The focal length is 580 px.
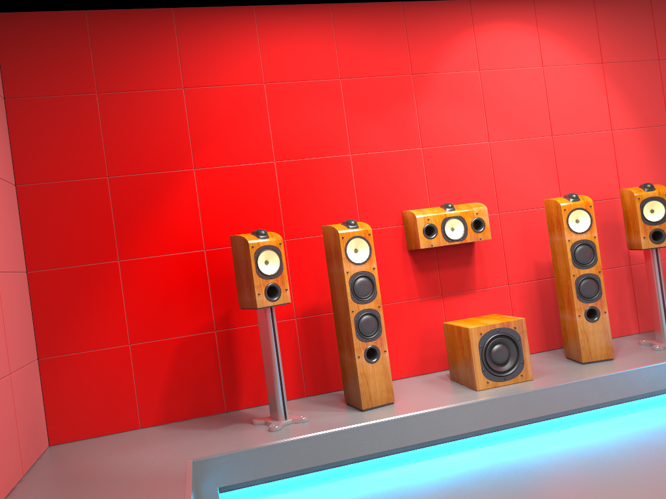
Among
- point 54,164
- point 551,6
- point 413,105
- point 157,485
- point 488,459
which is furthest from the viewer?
point 551,6

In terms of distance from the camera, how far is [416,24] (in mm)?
3902

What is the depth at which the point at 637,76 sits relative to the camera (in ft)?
14.1

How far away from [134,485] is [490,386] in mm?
1921

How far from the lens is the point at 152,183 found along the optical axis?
346 cm

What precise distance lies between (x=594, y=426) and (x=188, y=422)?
2.29 metres

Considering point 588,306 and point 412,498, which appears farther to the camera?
point 588,306

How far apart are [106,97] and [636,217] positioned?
3.35m

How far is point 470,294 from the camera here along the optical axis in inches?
154

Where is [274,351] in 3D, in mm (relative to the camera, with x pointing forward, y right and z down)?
(3083, -315, 544)

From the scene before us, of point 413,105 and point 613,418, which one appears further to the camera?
point 413,105

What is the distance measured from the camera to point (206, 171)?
3.54 metres

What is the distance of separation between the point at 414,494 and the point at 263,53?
270 cm

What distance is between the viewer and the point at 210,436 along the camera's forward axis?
306 cm

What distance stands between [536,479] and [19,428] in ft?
8.08

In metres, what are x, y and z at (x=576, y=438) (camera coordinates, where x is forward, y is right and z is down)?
(3.00, 1.27, 0.99)

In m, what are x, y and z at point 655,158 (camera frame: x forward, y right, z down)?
(4.31, 2.41, -0.68)

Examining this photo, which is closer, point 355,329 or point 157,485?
point 157,485

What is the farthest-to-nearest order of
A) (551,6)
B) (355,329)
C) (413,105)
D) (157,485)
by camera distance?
(551,6)
(413,105)
(355,329)
(157,485)

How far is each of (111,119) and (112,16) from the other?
62 centimetres

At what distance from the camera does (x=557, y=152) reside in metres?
4.12

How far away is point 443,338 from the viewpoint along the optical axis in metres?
3.86

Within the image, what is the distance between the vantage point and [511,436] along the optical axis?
10.4 ft
